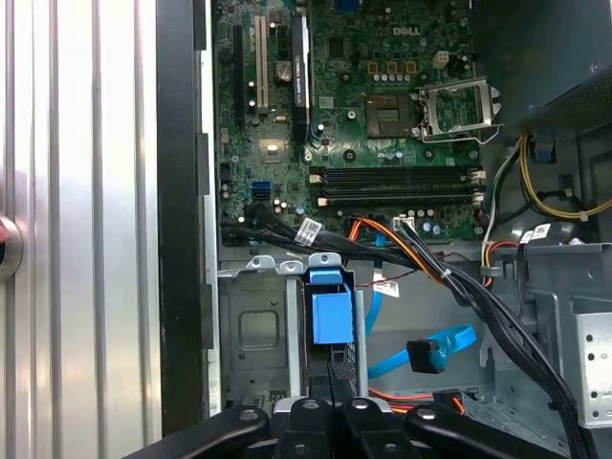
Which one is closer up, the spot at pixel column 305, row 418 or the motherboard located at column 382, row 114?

The spot at pixel column 305, row 418 is in front.

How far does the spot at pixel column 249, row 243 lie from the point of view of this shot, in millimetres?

Somewhere near 337 millimetres.

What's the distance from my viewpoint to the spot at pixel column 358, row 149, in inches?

13.8 inches or so.

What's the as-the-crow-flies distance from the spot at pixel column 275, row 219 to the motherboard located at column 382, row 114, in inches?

Straight line: 6.1 inches.

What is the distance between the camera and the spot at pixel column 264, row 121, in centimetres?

It's about 34.8 centimetres away.

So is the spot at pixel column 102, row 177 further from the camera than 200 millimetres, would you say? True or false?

true

